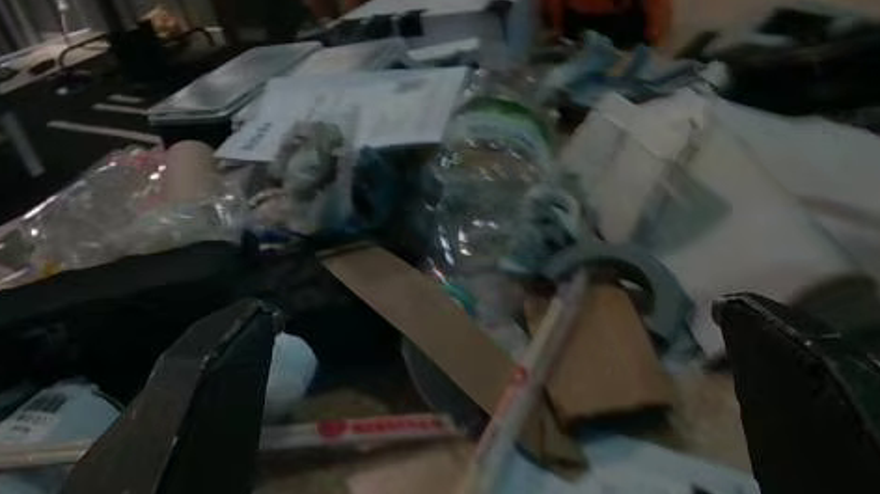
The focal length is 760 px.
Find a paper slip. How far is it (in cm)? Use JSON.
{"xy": [390, 109], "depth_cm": 44.2}
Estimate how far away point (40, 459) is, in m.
0.28
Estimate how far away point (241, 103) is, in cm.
56.0
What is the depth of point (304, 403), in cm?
31.1
